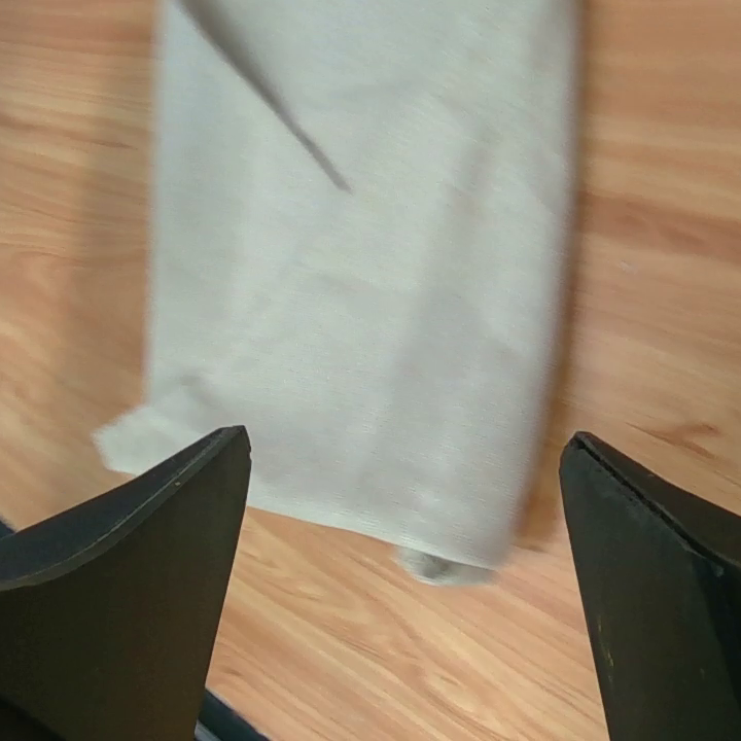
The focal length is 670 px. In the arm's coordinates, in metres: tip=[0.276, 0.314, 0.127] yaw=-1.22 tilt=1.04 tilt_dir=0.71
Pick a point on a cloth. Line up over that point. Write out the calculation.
Cloth: pixel (367, 140)
Going straight down, the gripper lands at: (566, 429)
Gap right in the image ≈ -0.085 m
Gap up in the image ≈ 0.128 m
Image right, in the arm's axes = (cos(yaw), sin(yaw)) = (cos(-1.22), sin(-1.22)) = (0.344, -0.939)
Image up, in the arm's axes = (-sin(yaw), cos(yaw)) = (0.939, 0.344)
Move = gap right × image right + gap up × image up = -0.085 × (0.344, -0.939) + 0.128 × (0.939, 0.344) = (0.091, 0.124) m
Target = tip + move = (0.276, 0.314) + (0.091, 0.124) = (0.367, 0.438) m
Length of the move = √(0.091² + 0.124²) = 0.154 m
Lined up already (within 0.02 m)? 0.154 ≥ 0.02, so no
